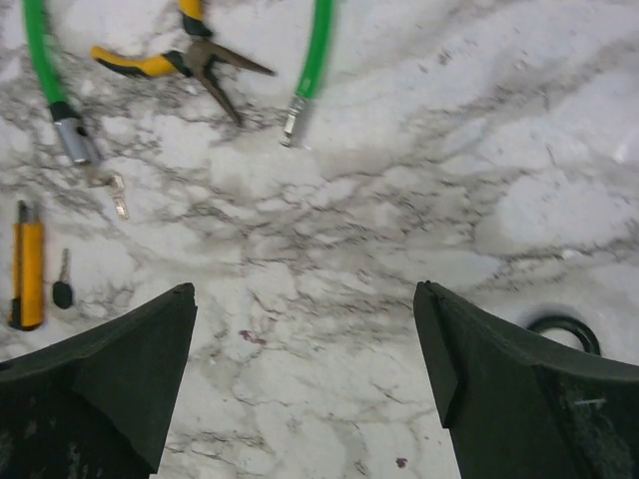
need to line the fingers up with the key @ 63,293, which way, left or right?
Pretty sure it's left.
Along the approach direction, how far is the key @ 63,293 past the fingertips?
0.131 meters more.
